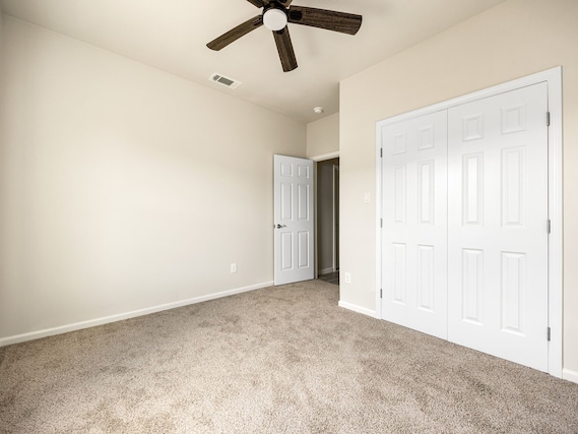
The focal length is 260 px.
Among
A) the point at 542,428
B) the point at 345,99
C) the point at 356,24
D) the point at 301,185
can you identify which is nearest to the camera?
the point at 542,428

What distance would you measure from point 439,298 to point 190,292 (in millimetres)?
2730

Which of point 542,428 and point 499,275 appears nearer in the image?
point 542,428

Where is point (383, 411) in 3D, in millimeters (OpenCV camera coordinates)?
(521, 1073, 1467)

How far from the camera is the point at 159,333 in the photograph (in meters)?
2.44

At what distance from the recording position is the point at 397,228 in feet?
8.81

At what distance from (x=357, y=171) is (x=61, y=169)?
2942mm

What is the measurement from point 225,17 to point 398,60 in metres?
1.71

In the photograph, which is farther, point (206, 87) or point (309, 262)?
point (309, 262)

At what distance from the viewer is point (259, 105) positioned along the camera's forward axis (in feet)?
13.0

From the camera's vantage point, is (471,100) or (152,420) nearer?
(152,420)

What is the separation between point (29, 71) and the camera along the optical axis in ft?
7.49

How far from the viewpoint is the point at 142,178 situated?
2907mm

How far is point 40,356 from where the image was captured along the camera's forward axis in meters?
2.03

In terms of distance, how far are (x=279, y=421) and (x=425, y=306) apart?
5.71ft

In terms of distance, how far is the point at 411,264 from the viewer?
2.59m

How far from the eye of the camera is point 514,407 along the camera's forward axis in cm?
150

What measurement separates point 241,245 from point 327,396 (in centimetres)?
247

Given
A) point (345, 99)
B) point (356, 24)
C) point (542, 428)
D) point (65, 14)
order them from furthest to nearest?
point (345, 99)
point (65, 14)
point (356, 24)
point (542, 428)

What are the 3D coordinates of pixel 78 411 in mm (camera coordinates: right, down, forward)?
(-1172, 1080, 1464)

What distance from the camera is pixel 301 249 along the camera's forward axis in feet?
14.5

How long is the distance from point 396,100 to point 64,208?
11.1 ft

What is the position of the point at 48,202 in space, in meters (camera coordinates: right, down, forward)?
(-2.16, -0.13, 2.36)
